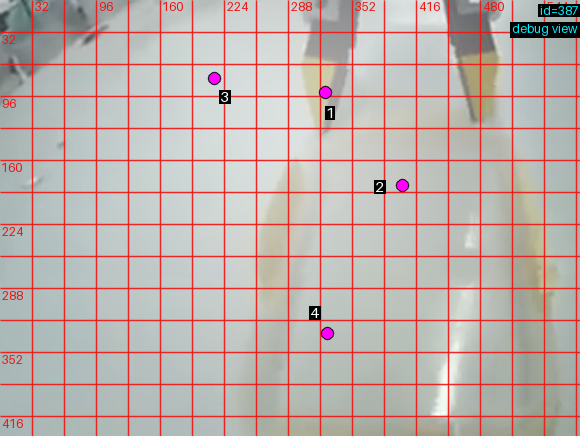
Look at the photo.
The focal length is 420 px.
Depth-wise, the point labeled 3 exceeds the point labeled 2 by 17.6 cm.
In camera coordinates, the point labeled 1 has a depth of 23.5 cm.
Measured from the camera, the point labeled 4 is 15.7 cm away.
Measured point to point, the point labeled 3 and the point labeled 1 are 18.3 cm apart.
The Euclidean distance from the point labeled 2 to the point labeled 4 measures 8.9 cm.
